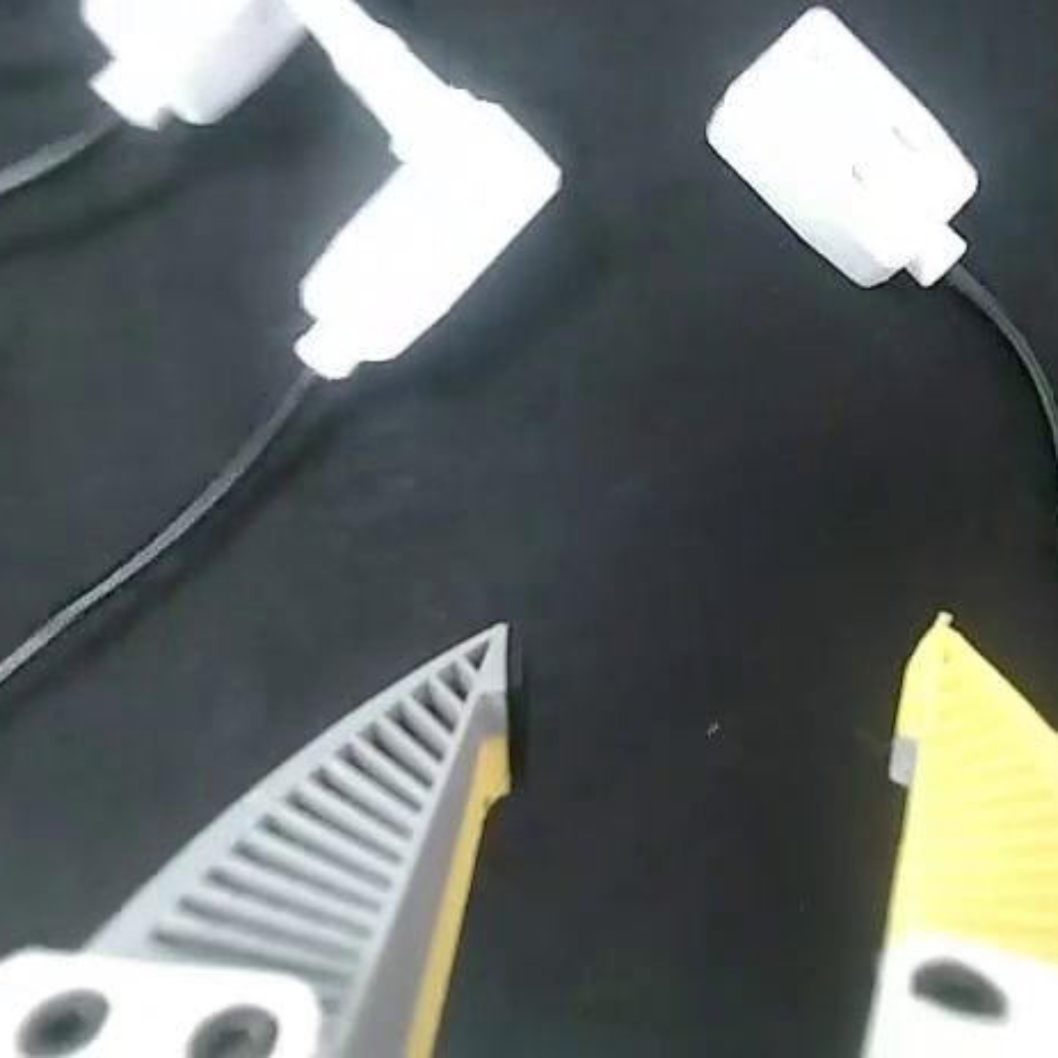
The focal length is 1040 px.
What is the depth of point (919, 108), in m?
0.211
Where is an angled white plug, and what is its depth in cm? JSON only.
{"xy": [426, 218], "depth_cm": 18.7}
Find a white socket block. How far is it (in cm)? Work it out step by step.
Pixel: (846, 117)
Edge pixels: (756, 62), (951, 264)
Span in pixels = sqrt((951 - 756)^2 + (264 - 62)^2) = 281 px
Physical span: about 5.7 cm
Depth = focal length * physical span / span in pixels = 1040 * 5.7 / 281 = 21.1 cm
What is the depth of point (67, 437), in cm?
20.6
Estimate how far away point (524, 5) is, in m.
0.217
